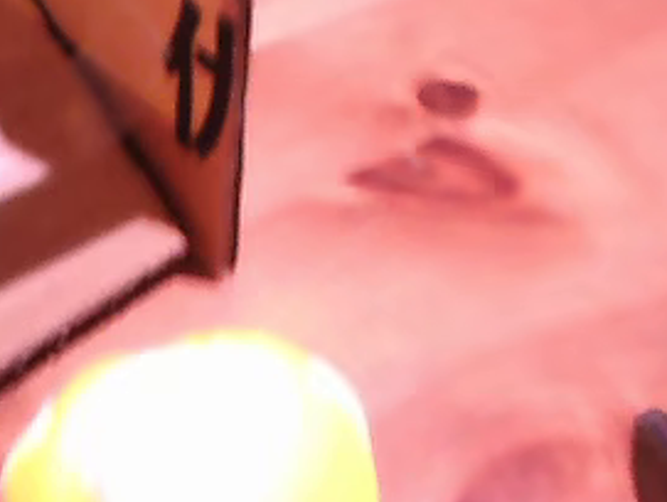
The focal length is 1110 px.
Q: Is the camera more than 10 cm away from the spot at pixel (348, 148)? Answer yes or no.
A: yes
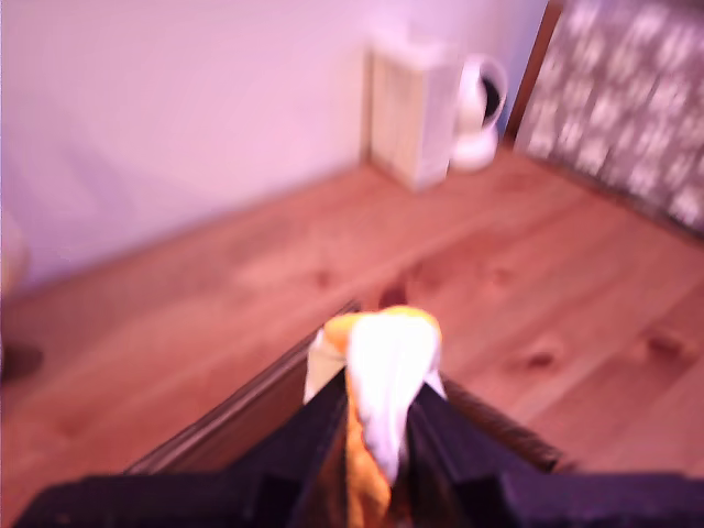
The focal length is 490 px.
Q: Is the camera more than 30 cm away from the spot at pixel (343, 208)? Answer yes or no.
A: yes
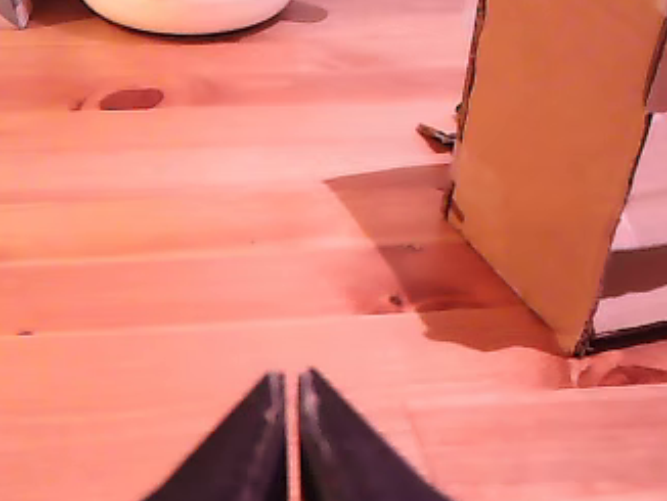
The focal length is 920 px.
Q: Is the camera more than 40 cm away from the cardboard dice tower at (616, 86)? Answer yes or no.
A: no
